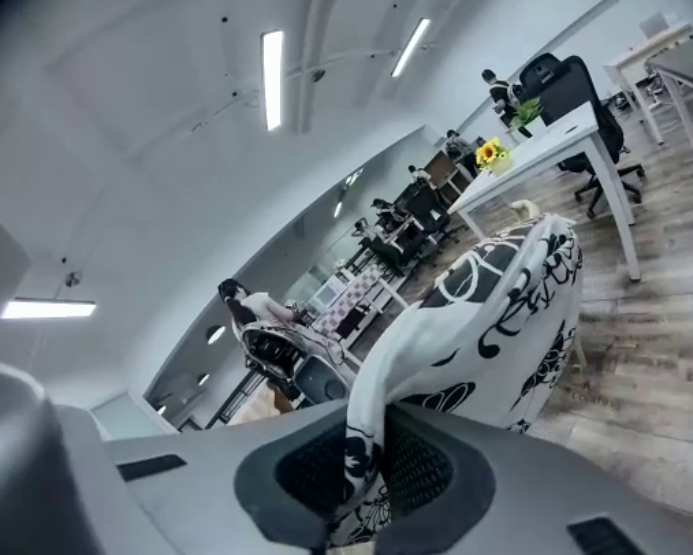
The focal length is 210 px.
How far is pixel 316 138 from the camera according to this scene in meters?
3.858

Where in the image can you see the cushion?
(506, 300)

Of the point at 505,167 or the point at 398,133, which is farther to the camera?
the point at 398,133

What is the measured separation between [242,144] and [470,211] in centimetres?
371.2

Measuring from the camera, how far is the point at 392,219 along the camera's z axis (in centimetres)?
466.7

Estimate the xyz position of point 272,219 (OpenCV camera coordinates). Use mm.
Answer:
(-1232, -979, 3404)

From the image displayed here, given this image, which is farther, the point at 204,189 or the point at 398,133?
the point at 398,133

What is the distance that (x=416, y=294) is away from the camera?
2879 mm

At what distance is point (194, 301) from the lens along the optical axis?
2.893 meters

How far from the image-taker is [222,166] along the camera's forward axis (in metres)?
3.144

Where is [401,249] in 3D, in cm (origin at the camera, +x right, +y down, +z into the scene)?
(99.5, -52.9, 372.5)

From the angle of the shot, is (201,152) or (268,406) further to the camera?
(201,152)

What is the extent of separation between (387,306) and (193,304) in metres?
3.162

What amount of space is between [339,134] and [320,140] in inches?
17.90

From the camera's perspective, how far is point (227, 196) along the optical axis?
3.250 m

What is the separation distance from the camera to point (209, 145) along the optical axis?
2739 millimetres

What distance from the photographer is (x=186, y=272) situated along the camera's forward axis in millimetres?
2930

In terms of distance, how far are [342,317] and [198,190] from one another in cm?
317.8
